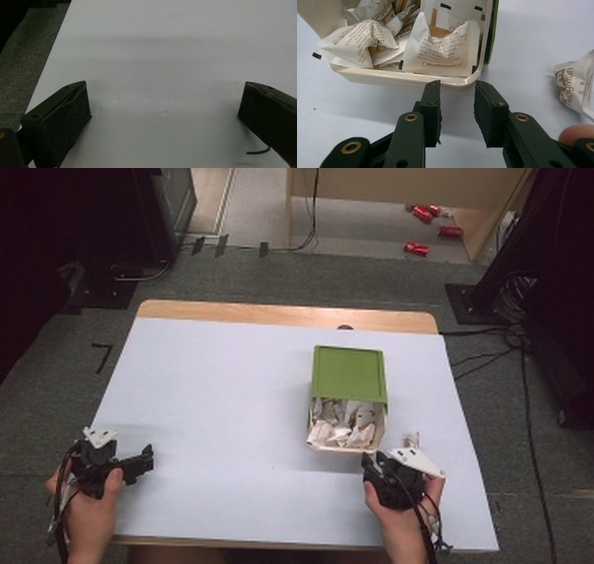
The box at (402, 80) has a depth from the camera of 9.8 cm.
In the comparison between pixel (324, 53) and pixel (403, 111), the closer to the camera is pixel (324, 53).
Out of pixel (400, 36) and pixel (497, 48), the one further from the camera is pixel (497, 48).
